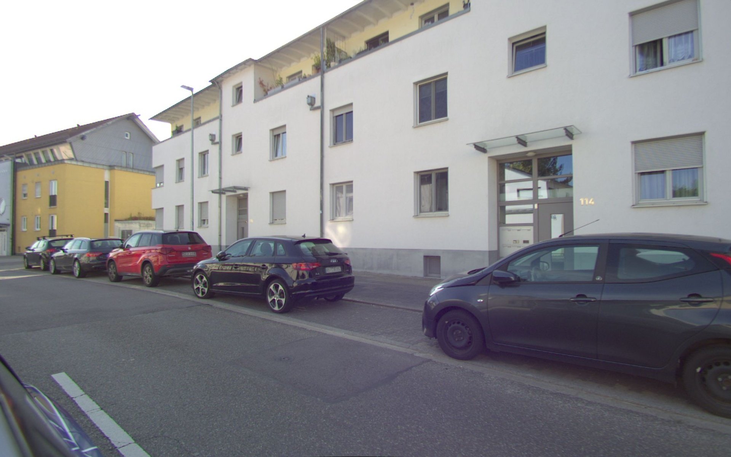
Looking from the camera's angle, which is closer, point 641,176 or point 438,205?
point 641,176

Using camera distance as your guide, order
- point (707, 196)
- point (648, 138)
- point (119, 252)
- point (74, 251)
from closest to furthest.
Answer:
point (707, 196)
point (648, 138)
point (119, 252)
point (74, 251)

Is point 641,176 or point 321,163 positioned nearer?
point 641,176

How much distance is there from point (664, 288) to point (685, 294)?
14 centimetres

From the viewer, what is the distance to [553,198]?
9634mm

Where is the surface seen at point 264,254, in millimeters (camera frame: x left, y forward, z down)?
(1970, 7821, 552)

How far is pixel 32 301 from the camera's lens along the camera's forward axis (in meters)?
8.38

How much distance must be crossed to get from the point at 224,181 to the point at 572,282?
59.6ft

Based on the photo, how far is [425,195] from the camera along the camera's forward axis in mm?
12544

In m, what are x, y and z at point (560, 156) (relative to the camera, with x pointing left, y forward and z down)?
(-6.10, 11.54, -2.08)

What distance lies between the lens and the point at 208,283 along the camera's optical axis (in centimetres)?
857

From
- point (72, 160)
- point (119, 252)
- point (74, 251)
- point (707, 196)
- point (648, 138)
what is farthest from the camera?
point (72, 160)

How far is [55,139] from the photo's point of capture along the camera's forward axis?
35154 mm

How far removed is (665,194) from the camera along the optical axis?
7.95 metres

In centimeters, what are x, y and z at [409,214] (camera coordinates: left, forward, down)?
(-153, 1182, -38)

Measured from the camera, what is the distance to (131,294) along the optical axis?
30.0 feet

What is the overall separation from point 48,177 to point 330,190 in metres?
30.7

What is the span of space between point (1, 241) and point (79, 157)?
1177cm

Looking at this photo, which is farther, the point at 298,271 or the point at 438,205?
the point at 438,205

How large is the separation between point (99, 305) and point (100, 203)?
30.9m

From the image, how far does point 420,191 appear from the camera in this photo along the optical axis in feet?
38.7

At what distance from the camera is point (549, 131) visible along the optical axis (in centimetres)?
916

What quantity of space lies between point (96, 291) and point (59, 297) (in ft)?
3.08
